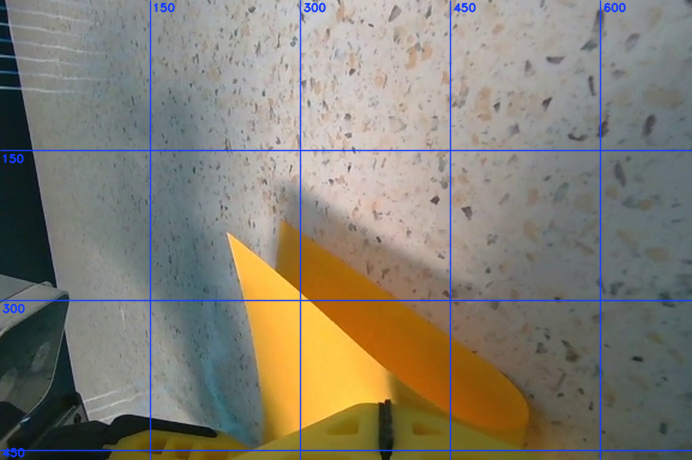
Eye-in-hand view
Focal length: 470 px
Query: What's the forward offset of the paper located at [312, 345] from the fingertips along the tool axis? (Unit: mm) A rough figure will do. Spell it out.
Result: thirty-three millimetres
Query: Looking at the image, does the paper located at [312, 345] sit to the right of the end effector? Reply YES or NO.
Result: NO
